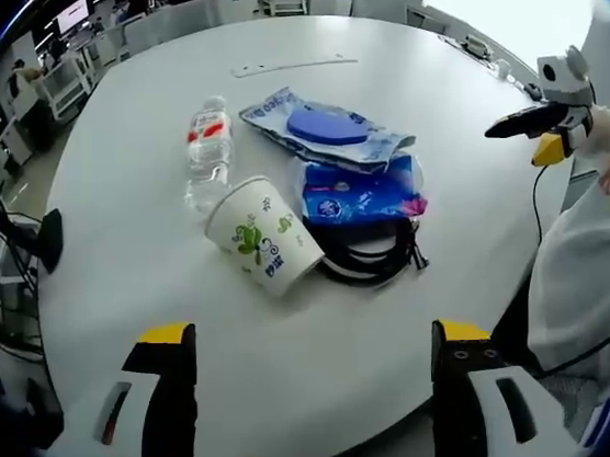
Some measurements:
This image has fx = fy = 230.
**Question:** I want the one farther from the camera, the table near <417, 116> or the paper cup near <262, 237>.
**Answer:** the table

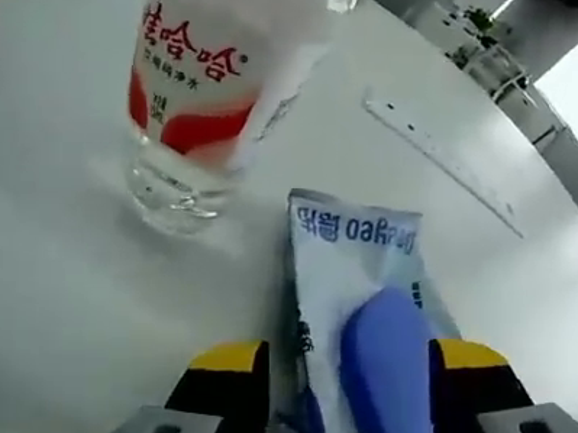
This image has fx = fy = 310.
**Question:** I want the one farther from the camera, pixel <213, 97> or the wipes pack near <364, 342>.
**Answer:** the wipes pack near <364, 342>

